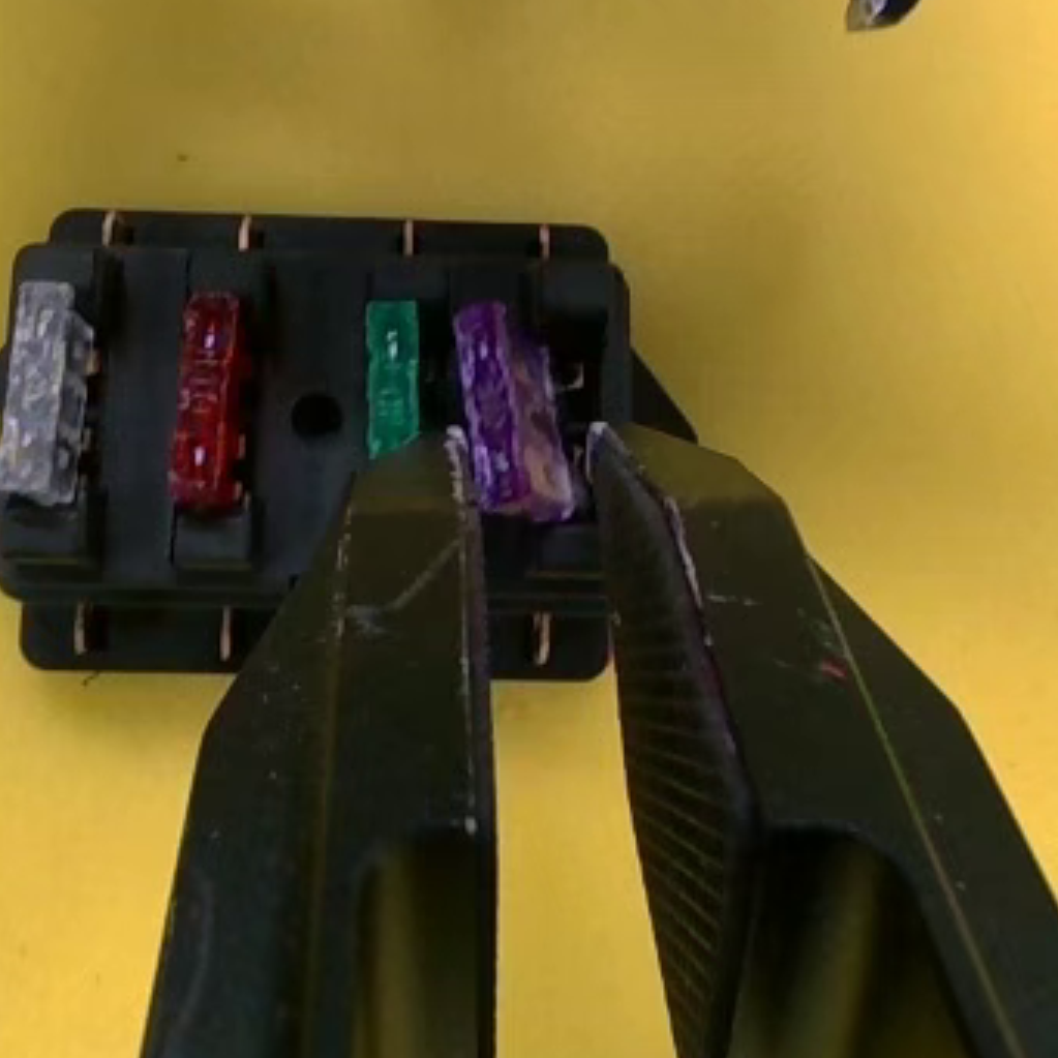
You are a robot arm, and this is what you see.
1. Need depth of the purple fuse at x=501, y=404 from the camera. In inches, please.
approximately 4.7 in
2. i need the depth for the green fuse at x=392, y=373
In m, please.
approximately 0.124 m
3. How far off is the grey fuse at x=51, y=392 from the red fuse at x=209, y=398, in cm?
approximately 1.5 cm
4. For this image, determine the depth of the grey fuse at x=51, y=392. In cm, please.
approximately 11.6 cm
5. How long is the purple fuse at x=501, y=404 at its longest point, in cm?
approximately 2.2 cm
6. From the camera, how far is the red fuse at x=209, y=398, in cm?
approximately 12.1 cm
